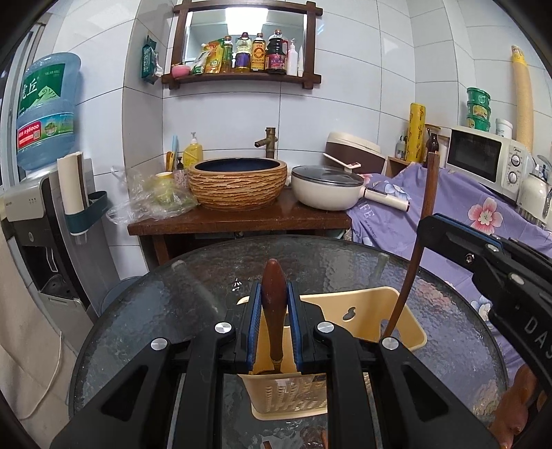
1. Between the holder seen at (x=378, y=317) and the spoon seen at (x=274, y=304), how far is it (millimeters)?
130
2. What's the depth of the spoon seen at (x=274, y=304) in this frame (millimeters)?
110
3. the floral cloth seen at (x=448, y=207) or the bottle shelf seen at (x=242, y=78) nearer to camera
floral cloth
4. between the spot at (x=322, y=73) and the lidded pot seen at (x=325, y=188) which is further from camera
spot at (x=322, y=73)
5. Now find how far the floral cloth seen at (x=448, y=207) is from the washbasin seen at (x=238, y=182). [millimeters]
858
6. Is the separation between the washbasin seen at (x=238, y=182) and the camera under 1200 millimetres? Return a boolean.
true
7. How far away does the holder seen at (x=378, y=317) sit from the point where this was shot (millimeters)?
178
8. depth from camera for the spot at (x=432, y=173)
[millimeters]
92
